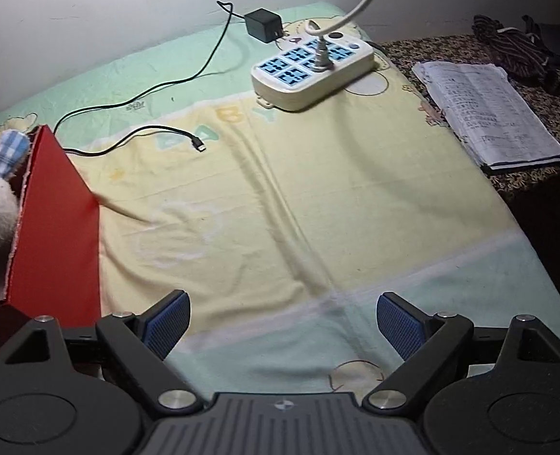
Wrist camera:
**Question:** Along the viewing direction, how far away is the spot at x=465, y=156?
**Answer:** 0.368 meters

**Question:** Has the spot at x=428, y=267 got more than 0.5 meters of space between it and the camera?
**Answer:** No

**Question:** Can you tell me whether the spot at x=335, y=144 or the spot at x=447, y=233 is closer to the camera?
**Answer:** The spot at x=447, y=233

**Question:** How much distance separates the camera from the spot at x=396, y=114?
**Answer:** 0.415 meters

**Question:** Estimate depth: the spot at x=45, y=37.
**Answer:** 0.513 meters

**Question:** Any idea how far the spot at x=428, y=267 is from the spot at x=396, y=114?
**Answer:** 0.210 meters

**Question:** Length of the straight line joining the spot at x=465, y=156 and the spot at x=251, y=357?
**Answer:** 0.312 meters

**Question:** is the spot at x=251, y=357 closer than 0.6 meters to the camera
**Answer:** Yes

